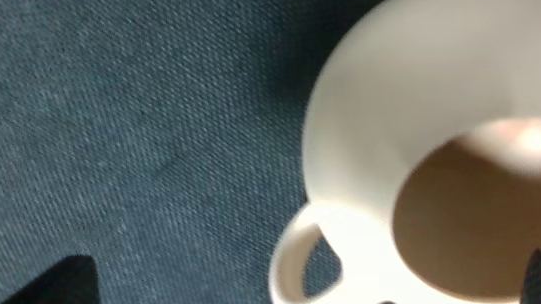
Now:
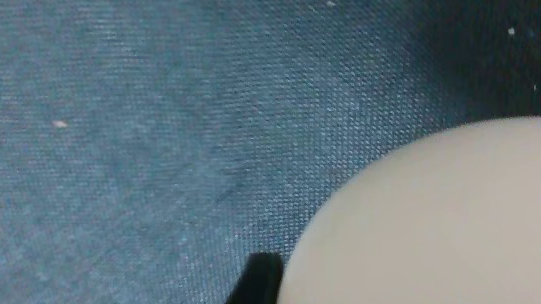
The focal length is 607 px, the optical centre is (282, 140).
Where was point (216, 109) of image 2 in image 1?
[136, 69]
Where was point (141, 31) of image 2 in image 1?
out of view
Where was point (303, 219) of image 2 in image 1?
[252, 192]
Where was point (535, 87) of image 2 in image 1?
hidden
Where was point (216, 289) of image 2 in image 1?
[167, 282]
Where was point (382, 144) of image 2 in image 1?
hidden
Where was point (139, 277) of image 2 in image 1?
hidden
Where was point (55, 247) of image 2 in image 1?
out of view
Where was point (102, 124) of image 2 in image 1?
[10, 96]
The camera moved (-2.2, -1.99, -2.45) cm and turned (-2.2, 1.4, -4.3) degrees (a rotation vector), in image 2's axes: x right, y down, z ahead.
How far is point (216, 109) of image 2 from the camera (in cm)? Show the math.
Match in image 1: (136, 69)
Lens distortion: small
Without the rotation = (136, 69) rotated by (2.2, -1.4, 4.3) degrees = (126, 33)
Disparity in x = 126 − 216 = -90 px
Pixels from centre = 126 − 282 = -156 px
Depth = (focal length × move right − pixels from centre × move ahead) ÷ disparity = (607 × (-2.2) − (-156) × (-2.45)) ÷ (-90) = (-1335.4 − 382.2) ÷ (-90) = -1717.6 ÷ (-90) = 19.1 cm
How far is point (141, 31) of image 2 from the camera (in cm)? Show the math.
Match in image 1: out of view, so can't triangulate
Depth ≈ 17.8 cm
